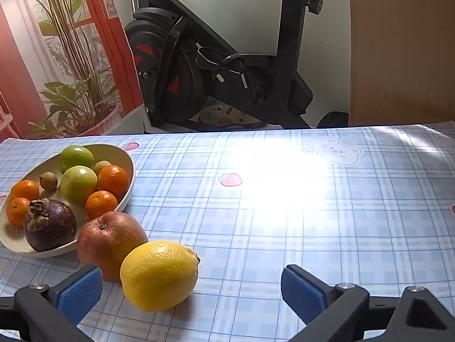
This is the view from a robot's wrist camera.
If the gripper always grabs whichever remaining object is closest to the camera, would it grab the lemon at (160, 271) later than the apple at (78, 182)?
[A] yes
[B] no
B
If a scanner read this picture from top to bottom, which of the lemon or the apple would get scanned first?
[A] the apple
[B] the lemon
A
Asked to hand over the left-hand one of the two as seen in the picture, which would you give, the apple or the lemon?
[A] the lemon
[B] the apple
B
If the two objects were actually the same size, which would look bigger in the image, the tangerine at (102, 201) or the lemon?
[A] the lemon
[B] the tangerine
A
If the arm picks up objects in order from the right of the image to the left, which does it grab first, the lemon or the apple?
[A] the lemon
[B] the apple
A
